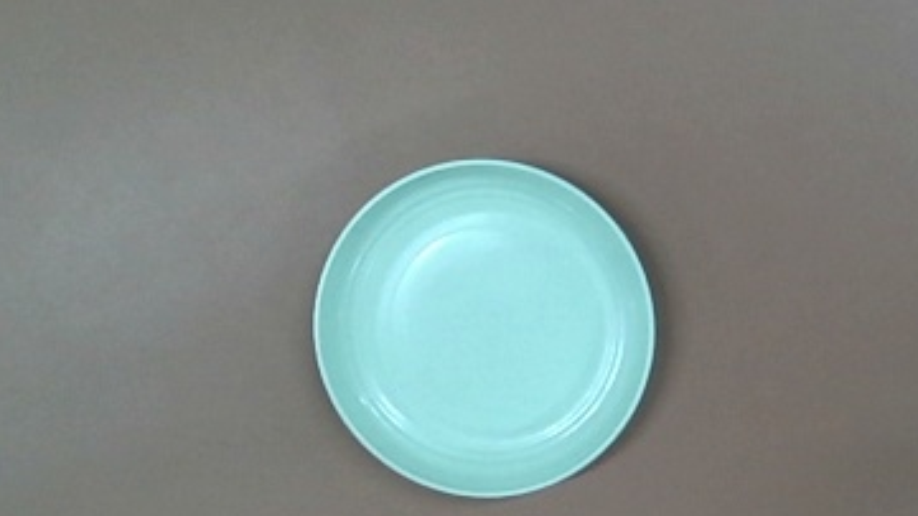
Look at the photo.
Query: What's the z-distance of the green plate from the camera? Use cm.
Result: 59.5 cm
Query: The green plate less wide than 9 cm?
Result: No
